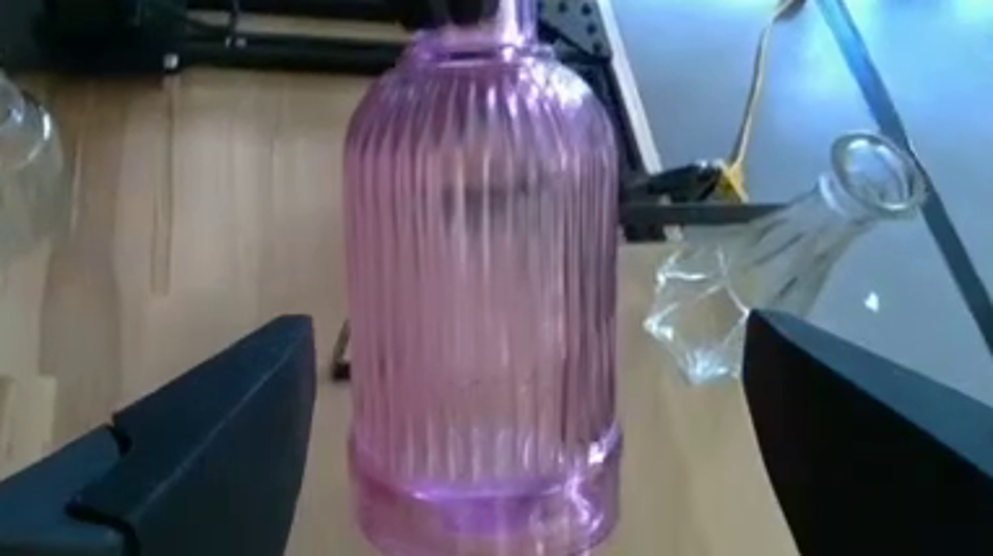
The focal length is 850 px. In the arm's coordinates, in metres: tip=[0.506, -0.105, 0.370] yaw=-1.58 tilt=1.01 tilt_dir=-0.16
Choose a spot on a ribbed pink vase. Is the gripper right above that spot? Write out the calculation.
Ribbed pink vase: at (479, 146)
Spot straight below the gripper: (412, 517)
Gap right in the image ~ 0.001 m
Gap up in the image ~ 0.054 m
Image right, in the arm's axes = (cos(yaw), sin(yaw)) = (cos(-1.58), sin(-1.58)) = (-0.009, -1.000)
Image up, in the arm's axes = (-sin(yaw), cos(yaw)) = (1.000, -0.009)
Move = gap right * image right + gap up * image up = 0.001 * (-0.009, -1.000) + 0.054 * (1.000, -0.009) = (0.054, -0.001) m
Goal = tip + move = (0.506, -0.105) + (0.054, -0.001) = (0.560, -0.106) m
Distance to move = sqrt(0.054**2 + (-0.001)**2) = 0.054 m
Lined up (within 0.02 m)? 0.054 >= 0.02, so no
